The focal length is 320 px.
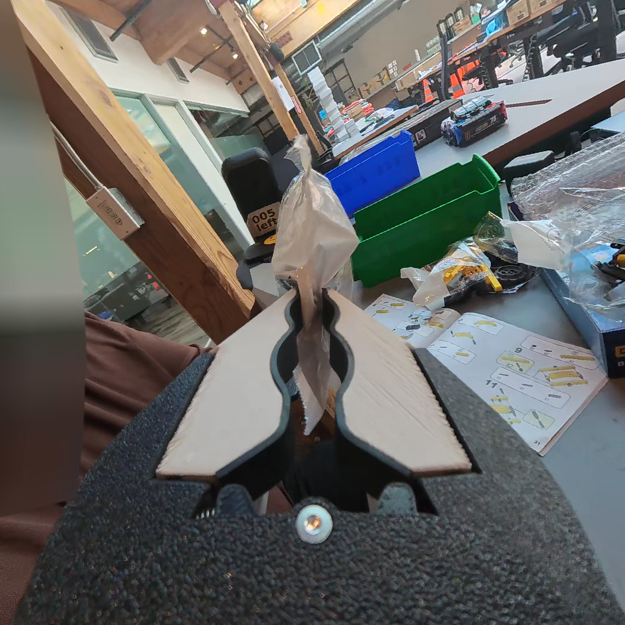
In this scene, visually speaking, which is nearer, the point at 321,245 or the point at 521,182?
the point at 321,245

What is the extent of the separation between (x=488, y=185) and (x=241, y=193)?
1.637 ft

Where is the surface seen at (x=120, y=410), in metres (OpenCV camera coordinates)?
(-0.226, 0.116, 0.370)

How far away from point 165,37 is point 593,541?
6303 millimetres

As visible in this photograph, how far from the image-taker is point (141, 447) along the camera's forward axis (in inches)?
2.66

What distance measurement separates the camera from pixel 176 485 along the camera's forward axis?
2.39 inches

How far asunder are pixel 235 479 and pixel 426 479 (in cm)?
3.8

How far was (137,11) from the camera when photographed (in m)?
4.040

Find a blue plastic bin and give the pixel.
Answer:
[372, 169]

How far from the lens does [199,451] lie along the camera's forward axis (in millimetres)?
66

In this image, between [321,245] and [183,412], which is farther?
[321,245]

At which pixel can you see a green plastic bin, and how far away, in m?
[425,223], 0.552 m

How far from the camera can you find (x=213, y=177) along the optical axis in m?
4.930

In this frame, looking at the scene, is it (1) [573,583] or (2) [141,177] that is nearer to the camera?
(1) [573,583]

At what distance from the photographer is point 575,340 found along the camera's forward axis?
0.330m

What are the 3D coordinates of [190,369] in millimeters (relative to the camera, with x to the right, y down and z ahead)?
(-34, 16, 89)

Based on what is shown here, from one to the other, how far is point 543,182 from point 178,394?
572 millimetres

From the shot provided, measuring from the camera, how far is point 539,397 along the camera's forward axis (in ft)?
0.993

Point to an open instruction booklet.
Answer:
[511,369]

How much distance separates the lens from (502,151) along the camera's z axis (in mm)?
703
